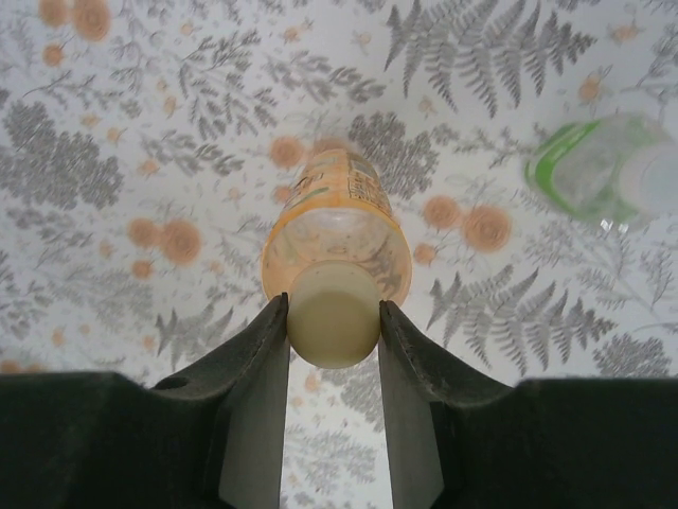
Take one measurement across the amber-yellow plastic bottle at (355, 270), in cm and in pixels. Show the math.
Real size ≈ 6.3 cm
Opposite edges: (273, 227), (406, 297)
Size in the image = √((406 − 273)² + (297 − 227)²) = 150 px
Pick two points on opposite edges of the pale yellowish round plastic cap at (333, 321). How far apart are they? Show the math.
Real size ≈ 3.5 cm
Opposite edges: (333, 261), (333, 368)
Size in the image = 368 − 261 = 107 px
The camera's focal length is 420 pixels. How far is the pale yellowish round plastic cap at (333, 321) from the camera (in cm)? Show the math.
Distance = focal length × real size / size in the image = 420 × 3.5 / 107 = 13.7 cm
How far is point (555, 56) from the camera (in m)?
0.320
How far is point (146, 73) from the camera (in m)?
0.385
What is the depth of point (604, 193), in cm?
21.6
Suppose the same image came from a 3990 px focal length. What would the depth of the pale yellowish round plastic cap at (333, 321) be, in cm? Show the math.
Distance = focal length × real size / size in the image = 3990 × 3.5 / 107 = 130.5 cm
